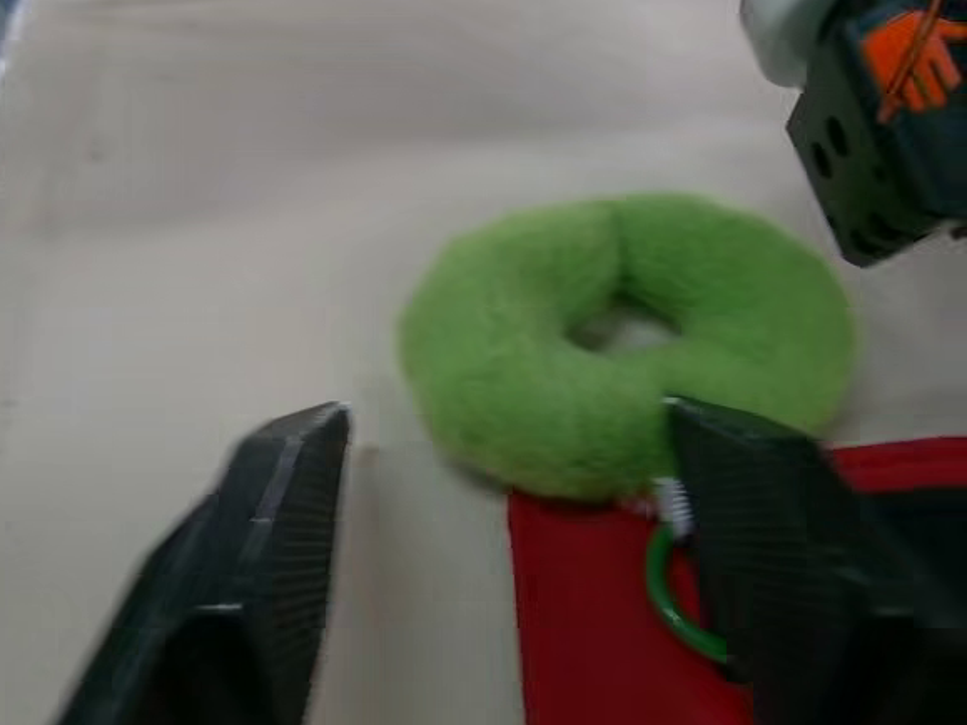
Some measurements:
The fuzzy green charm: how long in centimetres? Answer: 7.5 cm
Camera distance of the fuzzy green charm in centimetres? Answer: 9.7 cm
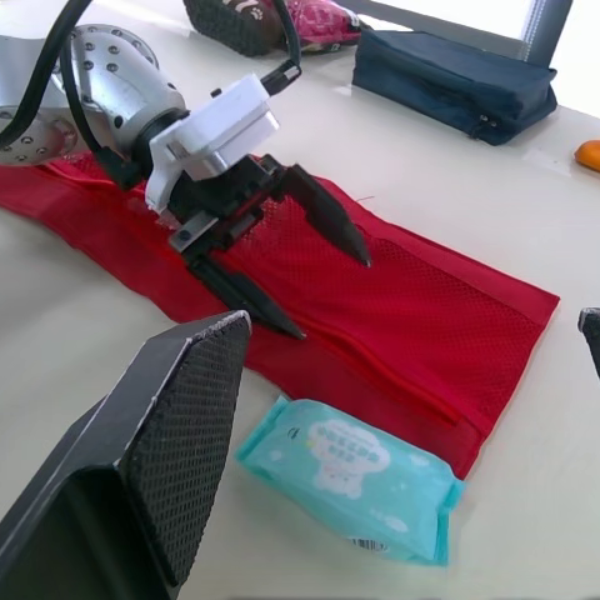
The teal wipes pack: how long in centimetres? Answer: 10.0 cm
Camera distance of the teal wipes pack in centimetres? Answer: 21.1 cm
